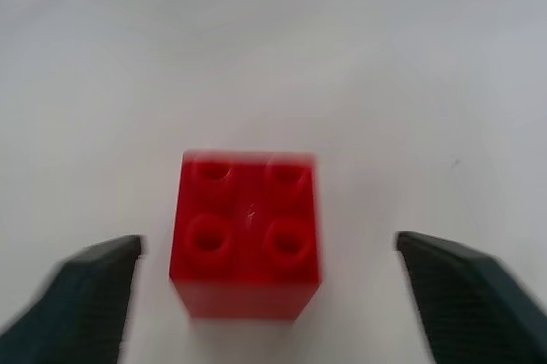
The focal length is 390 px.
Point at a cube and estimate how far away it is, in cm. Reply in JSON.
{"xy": [245, 232], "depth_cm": 9.7}
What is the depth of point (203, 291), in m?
0.098
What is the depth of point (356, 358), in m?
0.113
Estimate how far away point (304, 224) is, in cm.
9.6
